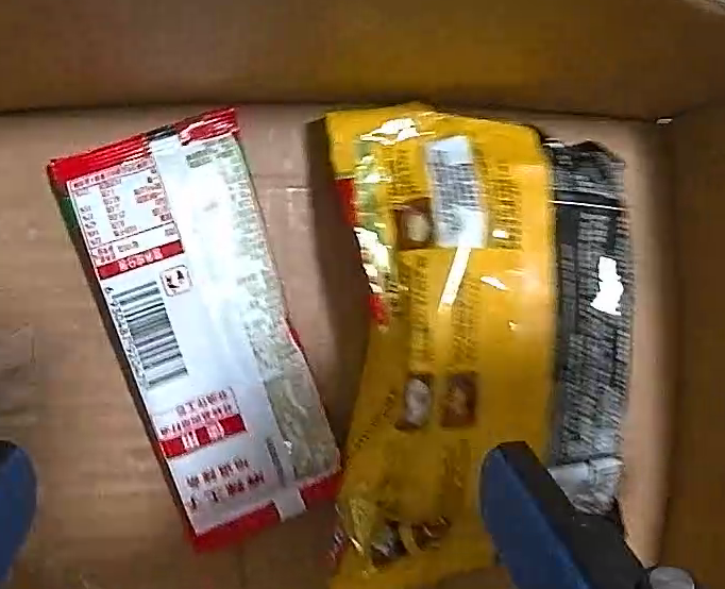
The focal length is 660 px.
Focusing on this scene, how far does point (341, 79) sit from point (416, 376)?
94 millimetres

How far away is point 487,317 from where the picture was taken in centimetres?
20.1

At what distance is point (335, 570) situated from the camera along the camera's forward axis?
20.8 cm

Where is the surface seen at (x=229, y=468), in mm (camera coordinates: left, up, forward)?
(43, -58, 208)

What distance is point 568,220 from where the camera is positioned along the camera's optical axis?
0.694ft

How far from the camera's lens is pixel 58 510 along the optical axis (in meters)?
0.194

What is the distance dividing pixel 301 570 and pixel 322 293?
0.102 m

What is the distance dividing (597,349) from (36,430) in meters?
0.191

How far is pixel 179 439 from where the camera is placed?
0.200 metres

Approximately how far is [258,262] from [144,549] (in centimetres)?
10.8

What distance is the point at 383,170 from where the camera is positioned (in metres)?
0.202

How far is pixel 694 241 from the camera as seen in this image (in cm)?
25.8

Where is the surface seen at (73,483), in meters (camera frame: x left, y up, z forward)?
(0.094, -0.064, 0.196)

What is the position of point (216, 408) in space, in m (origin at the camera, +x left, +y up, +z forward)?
(0.046, -0.037, 0.204)

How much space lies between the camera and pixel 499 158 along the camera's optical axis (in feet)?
0.674

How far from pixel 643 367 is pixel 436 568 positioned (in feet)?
0.434

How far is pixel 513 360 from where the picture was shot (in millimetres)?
206

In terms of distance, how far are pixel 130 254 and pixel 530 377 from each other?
13.3 cm
